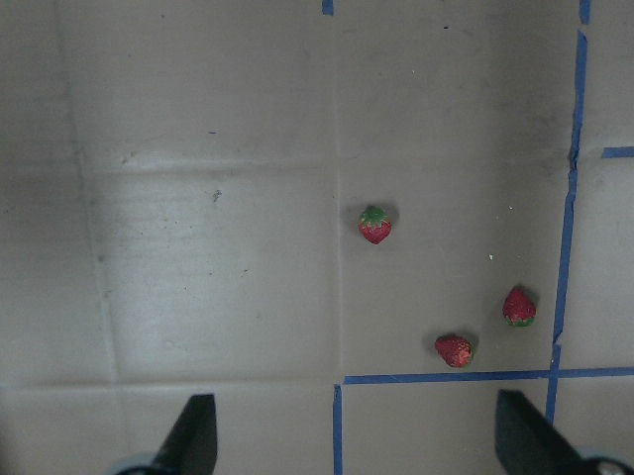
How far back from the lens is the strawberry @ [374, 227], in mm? Around 442 millimetres
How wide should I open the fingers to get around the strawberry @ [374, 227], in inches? Around 1.3 inches
